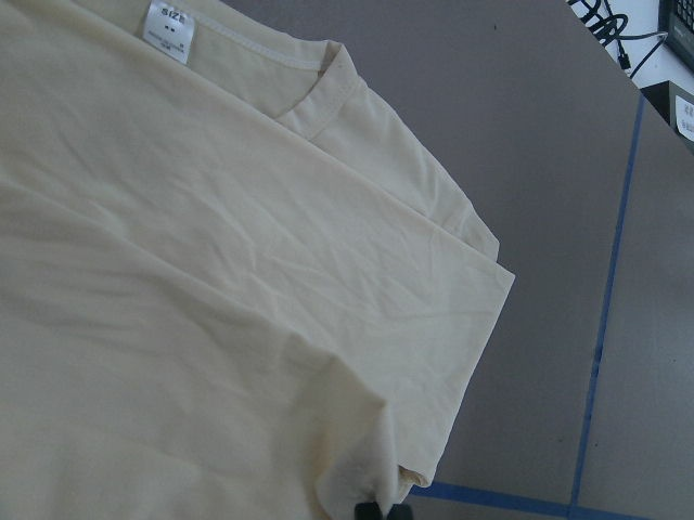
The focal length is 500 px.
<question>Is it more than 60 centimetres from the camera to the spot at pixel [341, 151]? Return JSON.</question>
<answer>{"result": false}</answer>
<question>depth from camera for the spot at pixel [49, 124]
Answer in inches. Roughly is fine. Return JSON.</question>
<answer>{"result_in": 8}</answer>
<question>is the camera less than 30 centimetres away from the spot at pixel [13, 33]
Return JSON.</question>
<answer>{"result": true}</answer>
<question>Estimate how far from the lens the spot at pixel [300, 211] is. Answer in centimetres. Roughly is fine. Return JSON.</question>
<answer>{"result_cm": 26}</answer>
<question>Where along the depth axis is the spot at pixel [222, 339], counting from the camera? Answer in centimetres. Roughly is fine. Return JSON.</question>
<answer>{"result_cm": 23}</answer>
